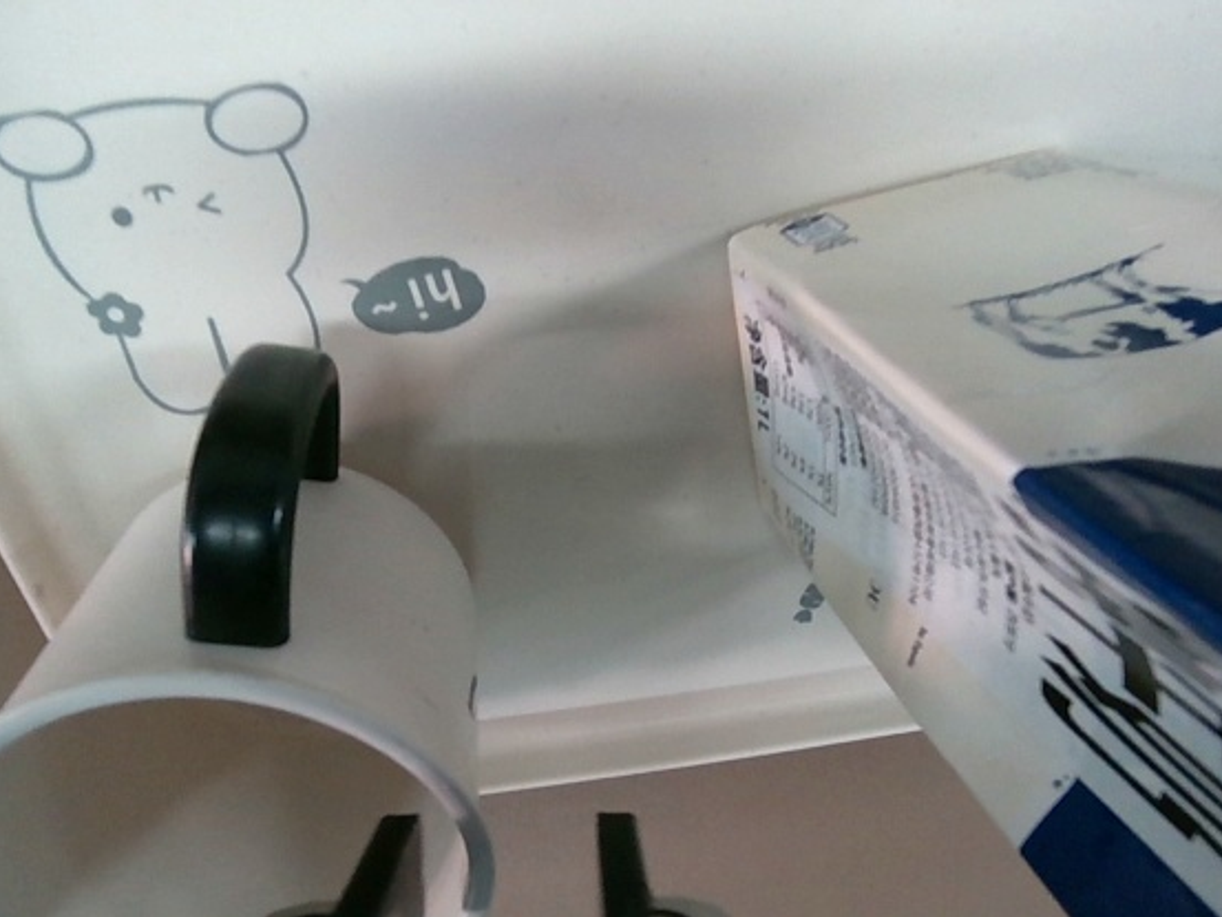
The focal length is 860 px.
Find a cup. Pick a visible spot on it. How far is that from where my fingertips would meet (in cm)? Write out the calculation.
Where the fingertips would meet: pixel (510, 863), depth ≈ 16.4 cm
Cup: pixel (131, 739), depth ≈ 18.5 cm
Forward = object depth - fingertip depth = 18.5 - 16.4 = 2.1 cm
Right of the fingertips ≈ -8.4 cm
Down from the fingertips ≈ -1.9 cm
Total distance = √(forward² + right² + down²) = √(2.1² + (-8.4)² + (-1.9)²) = 8.9 cm
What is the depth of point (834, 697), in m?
0.252
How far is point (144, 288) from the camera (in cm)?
17.5
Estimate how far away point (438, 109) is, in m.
0.163
